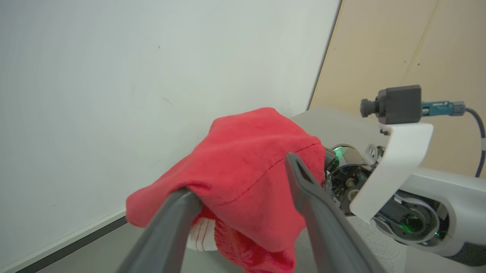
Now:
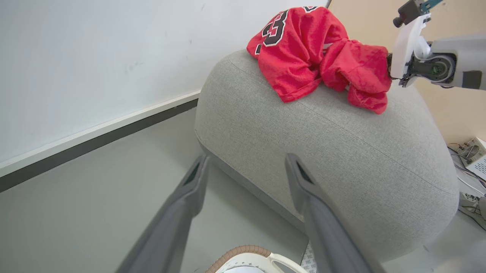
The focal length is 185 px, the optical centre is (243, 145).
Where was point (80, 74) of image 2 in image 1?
[122, 179]
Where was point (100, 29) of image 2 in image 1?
[135, 151]
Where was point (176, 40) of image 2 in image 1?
[186, 143]
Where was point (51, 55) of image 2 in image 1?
[105, 172]
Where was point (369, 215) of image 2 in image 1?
out of view
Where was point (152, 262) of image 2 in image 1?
out of view
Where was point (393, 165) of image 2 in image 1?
hidden
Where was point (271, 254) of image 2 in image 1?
out of view
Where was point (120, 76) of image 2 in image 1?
[147, 174]
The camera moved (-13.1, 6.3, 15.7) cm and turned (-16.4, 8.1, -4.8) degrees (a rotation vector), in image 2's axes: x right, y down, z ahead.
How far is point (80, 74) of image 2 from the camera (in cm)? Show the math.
In image 1: (122, 179)
Lens distortion: too large to triangulate
Estimated depth ≈ 37.0 cm
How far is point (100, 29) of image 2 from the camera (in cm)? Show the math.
In image 1: (135, 151)
Lens distortion: too large to triangulate
Estimated depth ≈ 35.4 cm
